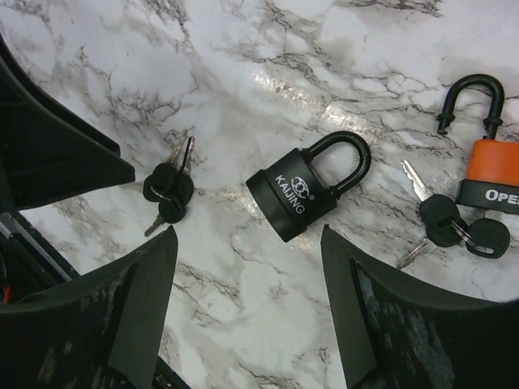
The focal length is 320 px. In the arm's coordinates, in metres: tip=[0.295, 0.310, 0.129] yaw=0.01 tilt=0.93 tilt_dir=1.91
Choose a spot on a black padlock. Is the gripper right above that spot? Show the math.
Black padlock: pixel (289, 190)
Spot straight below the gripper: (301, 221)
Error right in the image ≈ -0.008 m
Error up in the image ≈ 0.022 m
Image right, in the arm's axes = (cos(yaw), sin(yaw)) = (cos(0.01), sin(0.01)) = (1.000, 0.010)
Image up, in the arm's axes = (-sin(yaw), cos(yaw)) = (-0.010, 1.000)
Move = error right × image right + error up × image up = -0.008 × (1.000, 0.010) + 0.022 × (-0.010, 1.000) = (-0.008, 0.022) m
Target = tip + move = (0.295, 0.310) + (-0.008, 0.022) = (0.287, 0.332) m
Distance to move = √((-0.008)² + 0.022²) = 0.023 m
Lined up (within 0.02 m)? 0.023 ≥ 0.02, so no
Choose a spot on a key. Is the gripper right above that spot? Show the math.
Key: pixel (489, 232)
Spot straight below the gripper: (301, 221)
Error right in the image ≈ 0.117 m
Error up in the image ≈ -0.005 m
Image right, in the arm's axes = (cos(yaw), sin(yaw)) = (cos(0.01), sin(0.01)) = (1.000, 0.010)
Image up, in the arm's axes = (-sin(yaw), cos(yaw)) = (-0.010, 1.000)
Move = error right × image right + error up × image up = 0.117 × (1.000, 0.010) + (-0.005) × (-0.010, 1.000) = (0.117, -0.004) m
Target = tip + move = (0.295, 0.310) + (0.117, -0.004) = (0.412, 0.306) m
Distance to move = √(0.117² + (-0.004)²) = 0.117 m
Lined up (within 0.02 m)? 0.117 ≥ 0.02, so no
